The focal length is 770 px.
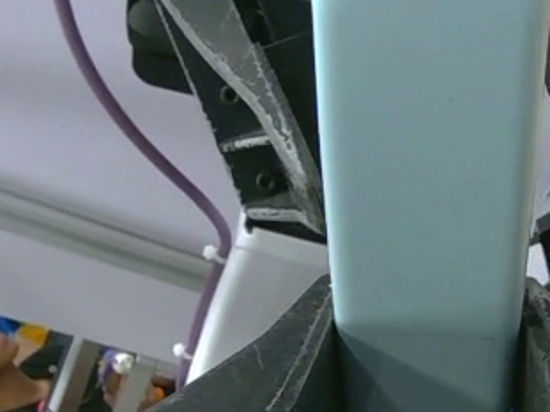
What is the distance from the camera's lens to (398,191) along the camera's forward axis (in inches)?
3.73

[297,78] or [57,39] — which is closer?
[297,78]

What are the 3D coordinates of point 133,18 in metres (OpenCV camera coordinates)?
(-0.056, -0.077, 0.333)

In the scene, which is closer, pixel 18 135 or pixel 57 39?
pixel 57 39

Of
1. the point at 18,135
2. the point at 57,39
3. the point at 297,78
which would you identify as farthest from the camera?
the point at 18,135

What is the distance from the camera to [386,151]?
9.2 cm

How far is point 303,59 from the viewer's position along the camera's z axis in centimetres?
25.9

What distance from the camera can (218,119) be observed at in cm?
25.5

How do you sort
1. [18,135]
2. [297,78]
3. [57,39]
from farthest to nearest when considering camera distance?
1. [18,135]
2. [57,39]
3. [297,78]

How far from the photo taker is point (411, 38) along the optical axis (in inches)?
3.28

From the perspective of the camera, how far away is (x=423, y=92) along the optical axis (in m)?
0.09

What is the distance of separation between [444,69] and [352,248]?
0.093 ft

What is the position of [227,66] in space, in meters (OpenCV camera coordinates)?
(-0.012, -0.038, 0.218)

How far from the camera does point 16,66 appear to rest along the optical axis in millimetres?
690

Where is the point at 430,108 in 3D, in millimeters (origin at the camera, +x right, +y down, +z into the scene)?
(18, -11, 87)

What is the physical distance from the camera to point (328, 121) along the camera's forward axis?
0.09 m

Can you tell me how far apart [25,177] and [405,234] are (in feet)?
2.25

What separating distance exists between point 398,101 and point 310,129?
172 mm

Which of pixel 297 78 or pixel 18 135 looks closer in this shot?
pixel 297 78

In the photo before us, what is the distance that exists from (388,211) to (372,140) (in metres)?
0.01

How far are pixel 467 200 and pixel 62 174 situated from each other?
67.9cm

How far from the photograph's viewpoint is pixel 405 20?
0.08m
